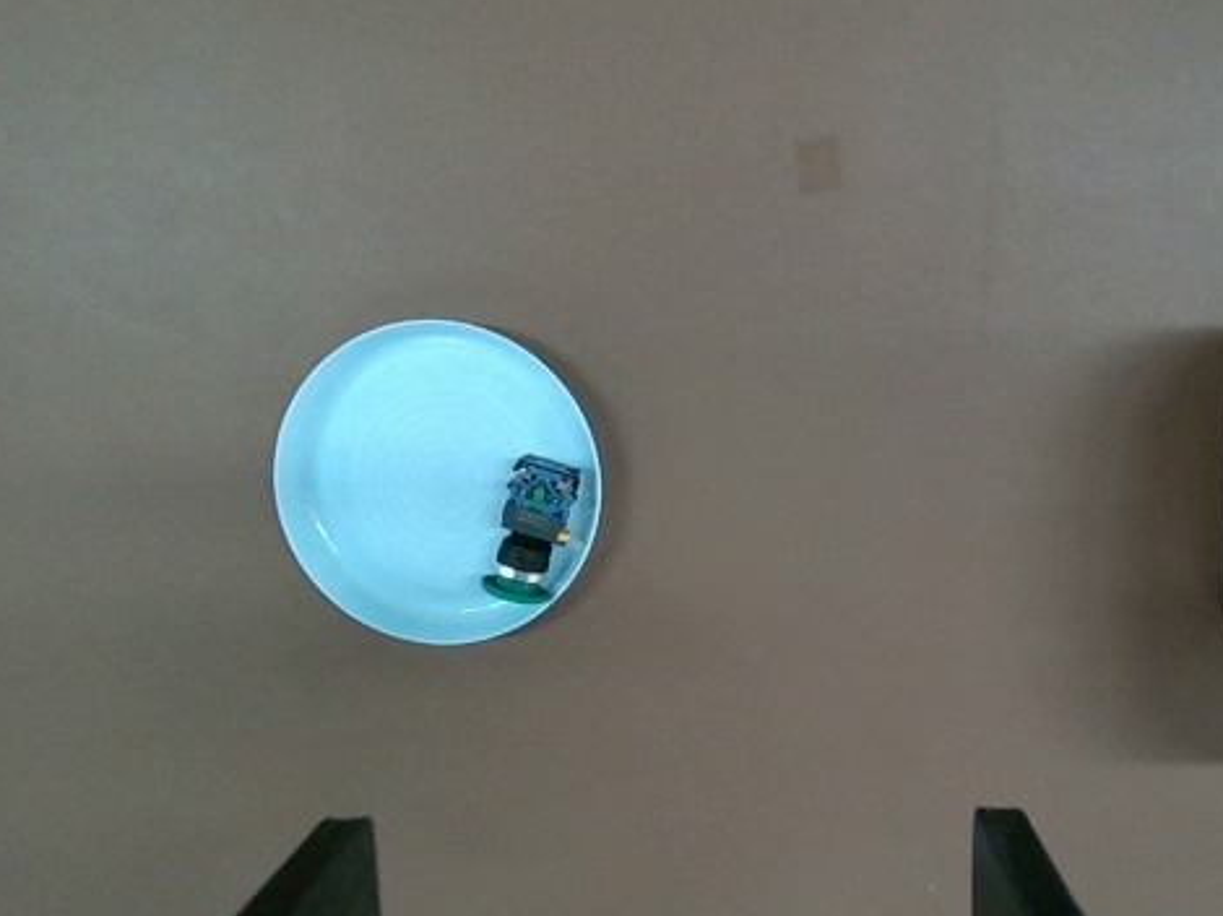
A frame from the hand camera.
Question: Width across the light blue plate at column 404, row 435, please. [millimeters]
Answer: about 182mm

